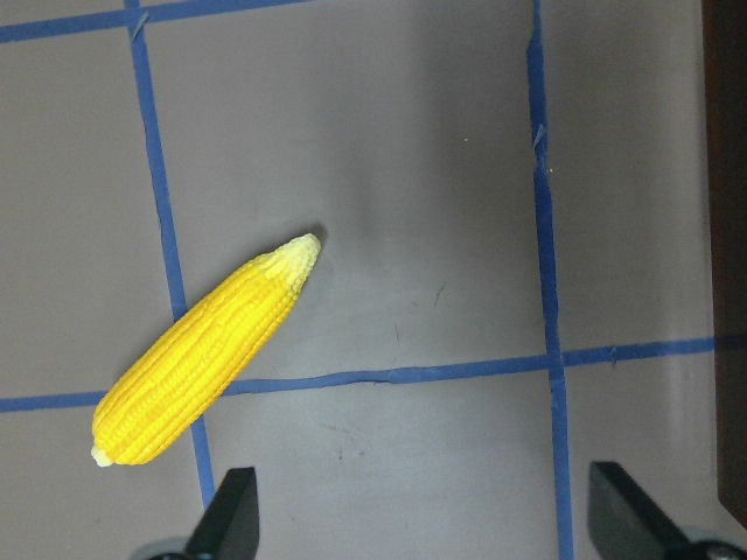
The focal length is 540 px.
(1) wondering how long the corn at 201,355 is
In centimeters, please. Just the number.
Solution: 19.7
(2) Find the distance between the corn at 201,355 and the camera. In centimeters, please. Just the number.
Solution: 31.9
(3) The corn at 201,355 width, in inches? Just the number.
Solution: 1.9
